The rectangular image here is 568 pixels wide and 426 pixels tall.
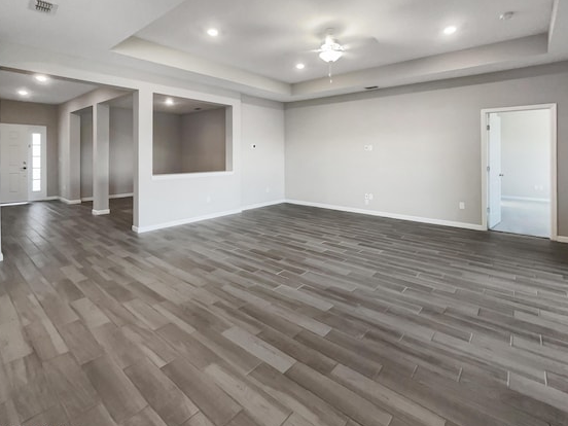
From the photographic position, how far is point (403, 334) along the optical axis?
2285mm

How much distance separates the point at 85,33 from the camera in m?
3.57

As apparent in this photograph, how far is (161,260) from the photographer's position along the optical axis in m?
3.89

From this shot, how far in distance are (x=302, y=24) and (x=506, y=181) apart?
843 cm

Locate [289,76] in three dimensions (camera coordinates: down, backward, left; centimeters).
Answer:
(-286, -649, -12)

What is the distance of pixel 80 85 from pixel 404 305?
748cm

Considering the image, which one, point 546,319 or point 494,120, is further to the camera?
point 494,120

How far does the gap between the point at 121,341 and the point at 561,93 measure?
647 centimetres

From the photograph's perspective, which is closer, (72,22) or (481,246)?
(72,22)

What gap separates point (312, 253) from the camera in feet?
13.8

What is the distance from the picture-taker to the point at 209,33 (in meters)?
4.22

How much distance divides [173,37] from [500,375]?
5.14 meters

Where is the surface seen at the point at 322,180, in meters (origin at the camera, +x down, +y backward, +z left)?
(-0.81, -7.79, -0.96)

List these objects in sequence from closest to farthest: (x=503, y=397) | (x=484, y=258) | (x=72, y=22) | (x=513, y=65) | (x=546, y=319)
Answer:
(x=503, y=397), (x=546, y=319), (x=72, y=22), (x=484, y=258), (x=513, y=65)

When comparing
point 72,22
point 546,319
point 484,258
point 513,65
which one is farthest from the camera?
point 513,65

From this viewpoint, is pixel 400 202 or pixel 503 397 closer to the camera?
pixel 503 397

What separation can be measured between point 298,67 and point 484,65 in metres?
3.02

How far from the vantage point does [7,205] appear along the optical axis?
26.6 feet

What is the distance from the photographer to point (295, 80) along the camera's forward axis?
688 centimetres

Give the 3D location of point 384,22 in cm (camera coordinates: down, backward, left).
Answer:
(-242, -392, -127)

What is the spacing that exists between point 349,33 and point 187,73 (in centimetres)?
276

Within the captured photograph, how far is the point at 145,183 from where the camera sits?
17.8 ft

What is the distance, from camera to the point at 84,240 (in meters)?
4.83
